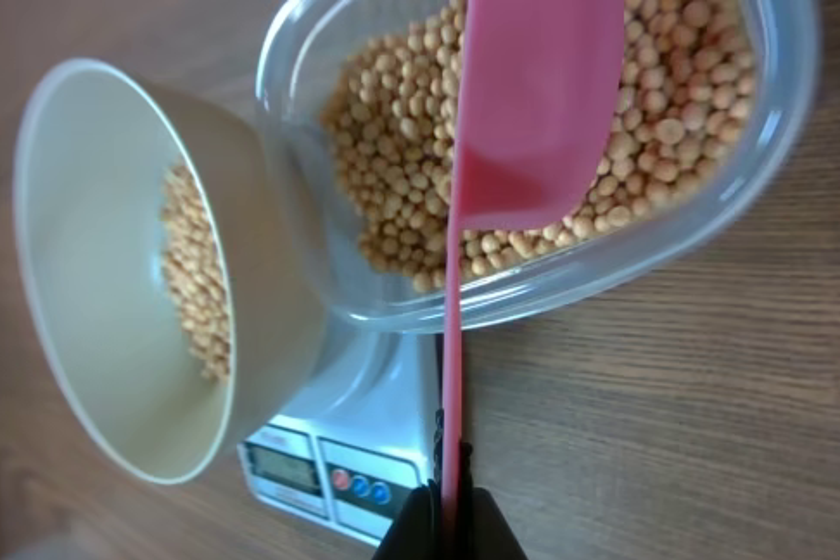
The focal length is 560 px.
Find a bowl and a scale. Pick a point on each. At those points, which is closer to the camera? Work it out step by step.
Bowl: pixel (109, 127), depth ≈ 24.2 cm
Scale: pixel (337, 458), depth ≈ 28.9 cm
Comparison: 24.2 < 28.9
Answer: bowl
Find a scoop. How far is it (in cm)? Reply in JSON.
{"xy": [545, 44], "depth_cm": 11.3}
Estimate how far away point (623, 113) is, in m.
0.17
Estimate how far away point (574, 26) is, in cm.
11.4
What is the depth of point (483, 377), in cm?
25.2
